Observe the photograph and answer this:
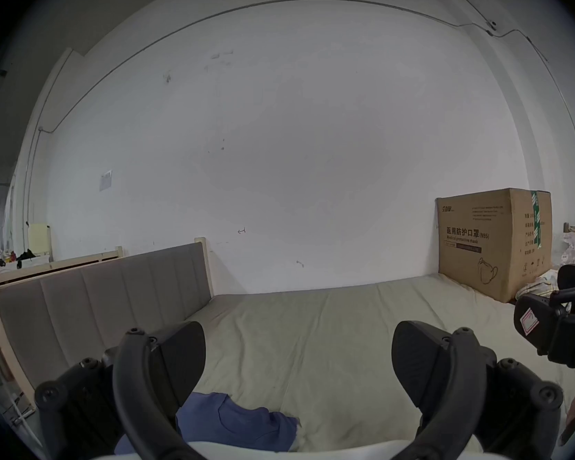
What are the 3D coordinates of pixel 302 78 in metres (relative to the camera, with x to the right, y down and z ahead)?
(0.086, -1.029, 1.077)

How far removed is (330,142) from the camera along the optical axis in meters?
1.08

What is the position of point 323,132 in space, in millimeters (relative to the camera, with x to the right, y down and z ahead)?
(208, -588, 1082)

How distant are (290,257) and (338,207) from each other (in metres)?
0.40

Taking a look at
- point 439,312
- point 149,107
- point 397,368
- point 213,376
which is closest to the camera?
point 397,368

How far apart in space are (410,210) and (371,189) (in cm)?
28.4

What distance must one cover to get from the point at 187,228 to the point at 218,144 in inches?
22.76

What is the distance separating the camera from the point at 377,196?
3.494 feet

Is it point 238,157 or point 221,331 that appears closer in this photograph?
point 221,331

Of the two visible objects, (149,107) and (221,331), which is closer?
(221,331)

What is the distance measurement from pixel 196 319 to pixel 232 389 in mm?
529

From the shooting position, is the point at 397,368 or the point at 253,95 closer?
the point at 397,368

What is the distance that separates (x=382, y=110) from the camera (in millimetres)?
1032

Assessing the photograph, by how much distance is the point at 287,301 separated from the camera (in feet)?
3.16

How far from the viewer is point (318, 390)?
36.1 cm

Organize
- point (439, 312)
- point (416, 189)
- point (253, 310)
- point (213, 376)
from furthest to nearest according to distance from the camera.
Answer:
1. point (416, 189)
2. point (253, 310)
3. point (439, 312)
4. point (213, 376)

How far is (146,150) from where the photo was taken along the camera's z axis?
121.3cm

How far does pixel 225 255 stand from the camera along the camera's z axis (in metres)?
1.17

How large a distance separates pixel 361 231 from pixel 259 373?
2.956 feet

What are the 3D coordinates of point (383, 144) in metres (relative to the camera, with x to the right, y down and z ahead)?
(0.584, -0.536, 1.045)

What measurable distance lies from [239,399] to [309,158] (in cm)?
114.0

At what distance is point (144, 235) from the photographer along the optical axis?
123.3 cm

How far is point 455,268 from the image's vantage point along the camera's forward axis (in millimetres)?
846
